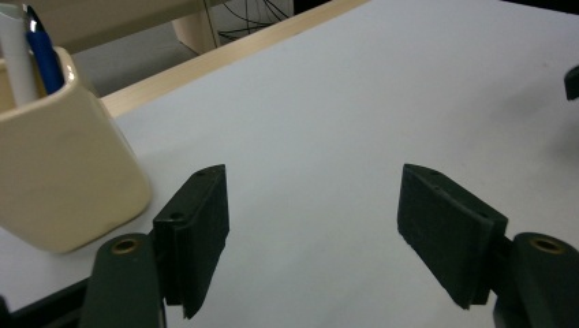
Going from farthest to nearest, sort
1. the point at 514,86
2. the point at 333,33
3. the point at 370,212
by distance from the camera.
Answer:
the point at 333,33, the point at 514,86, the point at 370,212

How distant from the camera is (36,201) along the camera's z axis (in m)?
0.172

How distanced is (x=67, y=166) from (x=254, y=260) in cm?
12.8

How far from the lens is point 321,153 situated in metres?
0.270

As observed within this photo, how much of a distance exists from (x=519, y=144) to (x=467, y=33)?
22.5cm

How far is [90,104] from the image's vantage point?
169 mm

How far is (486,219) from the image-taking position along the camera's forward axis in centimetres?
6.7

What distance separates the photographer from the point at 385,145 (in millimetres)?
272

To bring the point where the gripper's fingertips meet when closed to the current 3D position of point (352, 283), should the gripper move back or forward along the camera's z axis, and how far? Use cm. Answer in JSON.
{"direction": "forward", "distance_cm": 7.4}

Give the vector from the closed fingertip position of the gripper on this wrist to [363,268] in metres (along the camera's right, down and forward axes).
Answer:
(0.039, 0.061, 0.080)

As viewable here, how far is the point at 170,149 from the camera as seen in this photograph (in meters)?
0.288

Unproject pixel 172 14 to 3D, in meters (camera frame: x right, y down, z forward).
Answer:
(-0.584, -0.753, 1.477)

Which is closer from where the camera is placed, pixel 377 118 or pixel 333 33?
pixel 377 118

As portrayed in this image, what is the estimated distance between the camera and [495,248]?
2.71 inches

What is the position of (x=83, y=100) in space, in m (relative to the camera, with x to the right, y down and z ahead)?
(-0.114, -0.036, 0.164)

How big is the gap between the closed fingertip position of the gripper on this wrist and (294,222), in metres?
0.115

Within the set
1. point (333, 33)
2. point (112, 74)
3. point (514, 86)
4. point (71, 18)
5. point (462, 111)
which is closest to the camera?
point (462, 111)

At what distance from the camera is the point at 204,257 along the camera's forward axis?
7.6 centimetres

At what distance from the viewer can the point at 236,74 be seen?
37.2 centimetres

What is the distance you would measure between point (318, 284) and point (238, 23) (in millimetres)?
2146

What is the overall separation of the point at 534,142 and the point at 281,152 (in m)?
0.226

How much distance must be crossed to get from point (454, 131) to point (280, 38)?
0.316 m

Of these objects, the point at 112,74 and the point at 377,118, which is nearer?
the point at 377,118

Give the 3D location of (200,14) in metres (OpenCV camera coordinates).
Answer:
(-0.474, -0.797, 1.566)

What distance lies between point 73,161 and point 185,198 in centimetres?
13.5

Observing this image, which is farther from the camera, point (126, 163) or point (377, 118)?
point (377, 118)

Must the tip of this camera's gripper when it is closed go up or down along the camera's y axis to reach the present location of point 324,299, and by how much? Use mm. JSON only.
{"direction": "down", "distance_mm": 76}
